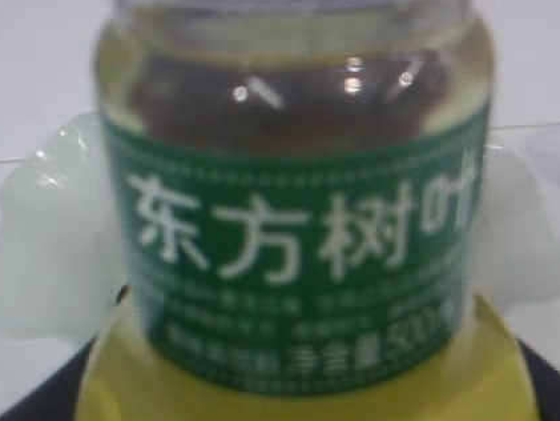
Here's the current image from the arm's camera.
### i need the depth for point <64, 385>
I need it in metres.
0.093 m.

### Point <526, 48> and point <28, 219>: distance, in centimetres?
41.8 cm.

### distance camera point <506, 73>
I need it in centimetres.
48.4 cm.

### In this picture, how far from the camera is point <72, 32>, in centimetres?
53.7 cm.

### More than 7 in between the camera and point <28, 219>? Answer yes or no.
Yes.

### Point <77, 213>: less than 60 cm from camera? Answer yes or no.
Yes.

